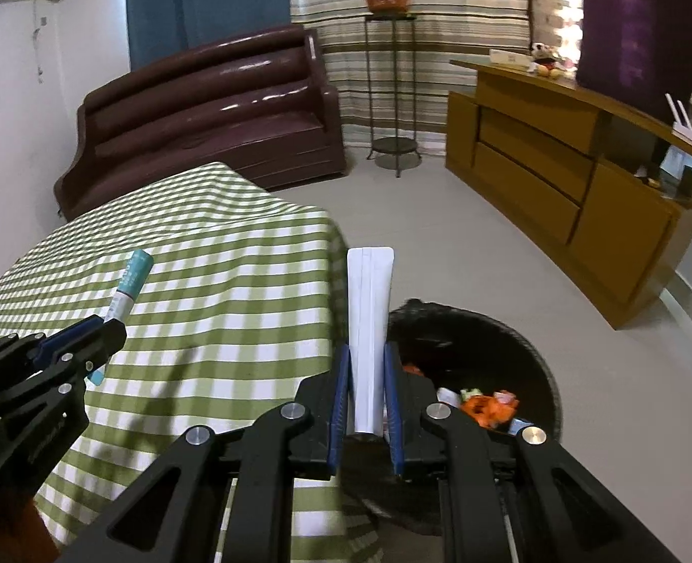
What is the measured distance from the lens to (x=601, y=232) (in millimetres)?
752

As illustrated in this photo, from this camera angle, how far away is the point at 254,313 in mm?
233

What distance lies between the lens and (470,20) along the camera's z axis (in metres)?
1.241

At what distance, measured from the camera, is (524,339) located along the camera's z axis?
27.5 cm

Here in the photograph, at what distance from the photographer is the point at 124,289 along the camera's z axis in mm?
155

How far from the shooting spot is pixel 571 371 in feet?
2.372

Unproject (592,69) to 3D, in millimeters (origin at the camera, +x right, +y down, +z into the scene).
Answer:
(1101, -971, 810)

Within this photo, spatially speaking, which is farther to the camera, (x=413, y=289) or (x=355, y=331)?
(x=413, y=289)

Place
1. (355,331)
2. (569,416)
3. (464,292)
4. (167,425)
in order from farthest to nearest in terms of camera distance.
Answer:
(464,292) > (569,416) > (167,425) > (355,331)

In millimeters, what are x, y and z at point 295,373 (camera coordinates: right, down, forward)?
(-33, 59, 193)

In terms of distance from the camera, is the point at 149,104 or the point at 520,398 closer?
the point at 520,398

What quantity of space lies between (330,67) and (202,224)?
2011 mm

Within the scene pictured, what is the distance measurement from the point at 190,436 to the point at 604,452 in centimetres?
95.3

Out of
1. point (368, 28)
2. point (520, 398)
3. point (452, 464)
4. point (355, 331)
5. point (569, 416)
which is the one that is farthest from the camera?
point (368, 28)

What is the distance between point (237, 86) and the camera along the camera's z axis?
5.575ft

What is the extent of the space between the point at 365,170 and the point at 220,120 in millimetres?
1011

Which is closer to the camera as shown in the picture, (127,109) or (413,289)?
(413,289)

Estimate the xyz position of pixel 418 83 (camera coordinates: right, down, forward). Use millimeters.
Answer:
(423, -1216, 1583)

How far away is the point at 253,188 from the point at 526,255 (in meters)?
1.087

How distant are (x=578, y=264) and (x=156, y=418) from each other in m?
1.250

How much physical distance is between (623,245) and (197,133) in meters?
2.280

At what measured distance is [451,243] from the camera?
4.005 ft

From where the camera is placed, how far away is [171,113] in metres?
1.660
